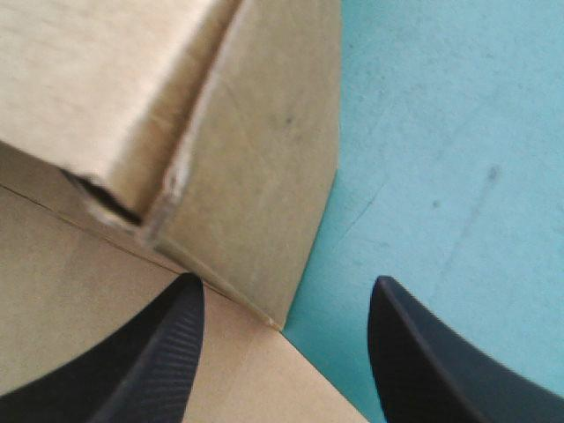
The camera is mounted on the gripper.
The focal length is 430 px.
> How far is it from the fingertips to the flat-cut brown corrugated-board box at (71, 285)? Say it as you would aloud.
Nineteen centimetres.
